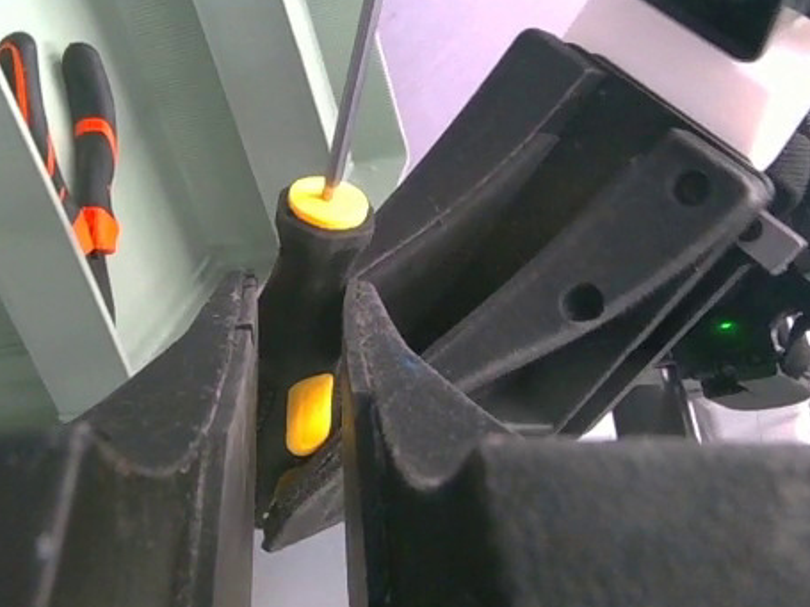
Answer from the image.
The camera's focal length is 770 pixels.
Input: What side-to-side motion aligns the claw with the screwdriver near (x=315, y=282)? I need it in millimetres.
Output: 3 mm right to line up with the screwdriver near (x=315, y=282).
